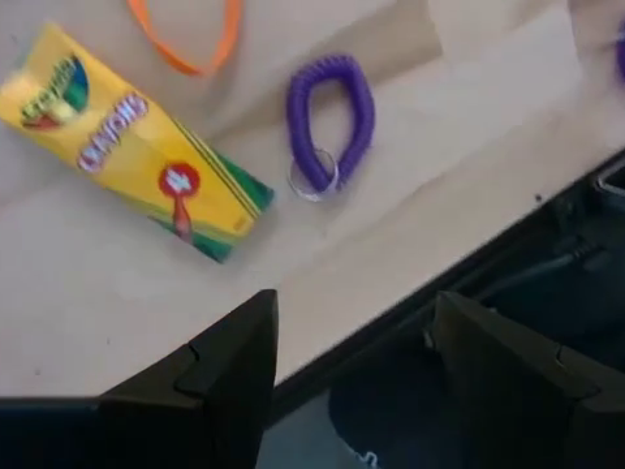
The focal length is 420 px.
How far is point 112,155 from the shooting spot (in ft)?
0.483

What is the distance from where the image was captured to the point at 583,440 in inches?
2.10

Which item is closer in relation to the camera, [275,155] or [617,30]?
[275,155]

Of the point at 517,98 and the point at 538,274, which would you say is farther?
the point at 538,274

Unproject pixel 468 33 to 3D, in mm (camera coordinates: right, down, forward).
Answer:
(70, -90, 188)

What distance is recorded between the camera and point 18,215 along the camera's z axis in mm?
160

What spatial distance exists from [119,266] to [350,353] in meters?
0.127

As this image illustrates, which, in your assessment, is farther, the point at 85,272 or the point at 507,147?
the point at 507,147

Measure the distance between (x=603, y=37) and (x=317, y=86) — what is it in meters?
0.153

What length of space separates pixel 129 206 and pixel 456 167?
153mm

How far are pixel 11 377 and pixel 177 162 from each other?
12.1 cm

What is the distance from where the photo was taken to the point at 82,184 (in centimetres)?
16.3

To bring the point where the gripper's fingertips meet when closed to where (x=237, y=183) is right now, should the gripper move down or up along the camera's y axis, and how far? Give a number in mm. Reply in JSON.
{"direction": "up", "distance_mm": 40}

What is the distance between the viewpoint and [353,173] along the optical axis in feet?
0.637

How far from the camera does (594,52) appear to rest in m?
0.211

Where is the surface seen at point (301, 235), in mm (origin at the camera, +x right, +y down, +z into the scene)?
(-5, 0, 197)

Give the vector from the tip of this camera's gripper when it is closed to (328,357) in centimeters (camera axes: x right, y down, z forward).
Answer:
(-0.2, 4.7, 11.9)

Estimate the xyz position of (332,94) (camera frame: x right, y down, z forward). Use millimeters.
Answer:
(9, -59, 179)

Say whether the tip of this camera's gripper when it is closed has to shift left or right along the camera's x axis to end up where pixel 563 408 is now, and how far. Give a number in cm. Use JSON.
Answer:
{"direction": "right", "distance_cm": 2.3}

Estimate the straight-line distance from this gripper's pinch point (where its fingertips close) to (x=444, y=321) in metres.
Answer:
0.023

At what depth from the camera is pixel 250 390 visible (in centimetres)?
7.8

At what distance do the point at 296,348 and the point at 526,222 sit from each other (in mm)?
146

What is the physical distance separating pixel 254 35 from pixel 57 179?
0.304 ft

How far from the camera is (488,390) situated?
0.077 metres

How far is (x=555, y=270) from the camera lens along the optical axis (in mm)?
226

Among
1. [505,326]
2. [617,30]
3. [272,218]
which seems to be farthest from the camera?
[617,30]

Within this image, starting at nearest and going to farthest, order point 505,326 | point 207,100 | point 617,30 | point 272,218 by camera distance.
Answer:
1. point 505,326
2. point 207,100
3. point 272,218
4. point 617,30
